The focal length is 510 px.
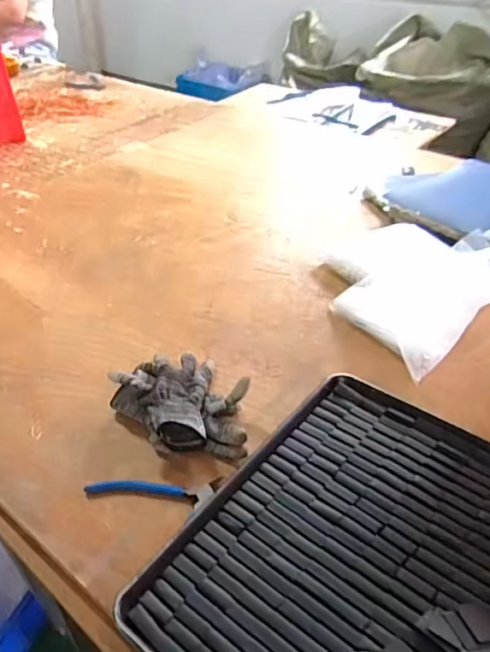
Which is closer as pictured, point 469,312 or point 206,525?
point 206,525

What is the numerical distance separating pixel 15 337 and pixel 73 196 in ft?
1.549

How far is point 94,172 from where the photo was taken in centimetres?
119.3

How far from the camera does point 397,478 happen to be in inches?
20.72

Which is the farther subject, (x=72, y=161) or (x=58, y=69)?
(x=58, y=69)

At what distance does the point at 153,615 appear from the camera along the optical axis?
1.304 ft

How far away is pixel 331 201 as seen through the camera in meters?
1.119

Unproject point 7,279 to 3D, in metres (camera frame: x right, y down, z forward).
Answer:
(-0.400, -0.078, 0.830)

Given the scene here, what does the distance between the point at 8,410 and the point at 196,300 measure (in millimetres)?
333

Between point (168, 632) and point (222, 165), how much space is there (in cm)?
109.1

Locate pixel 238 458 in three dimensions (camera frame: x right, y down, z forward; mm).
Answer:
(-8, 147, 546)

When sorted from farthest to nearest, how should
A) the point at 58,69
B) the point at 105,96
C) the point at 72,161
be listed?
the point at 58,69
the point at 105,96
the point at 72,161

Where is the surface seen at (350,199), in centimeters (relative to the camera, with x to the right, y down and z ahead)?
(21.0, -25.2, 112.1)

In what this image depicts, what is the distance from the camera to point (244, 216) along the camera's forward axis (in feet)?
3.419

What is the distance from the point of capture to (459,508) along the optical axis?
51.0 cm

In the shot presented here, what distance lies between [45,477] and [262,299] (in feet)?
1.419

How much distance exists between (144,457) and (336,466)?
0.699ft

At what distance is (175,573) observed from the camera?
0.431 meters

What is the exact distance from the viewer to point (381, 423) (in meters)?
0.591

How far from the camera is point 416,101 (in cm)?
235.5

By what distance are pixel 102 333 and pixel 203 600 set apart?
426mm

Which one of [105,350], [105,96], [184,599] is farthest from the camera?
[105,96]

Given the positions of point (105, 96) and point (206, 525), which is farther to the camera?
point (105, 96)
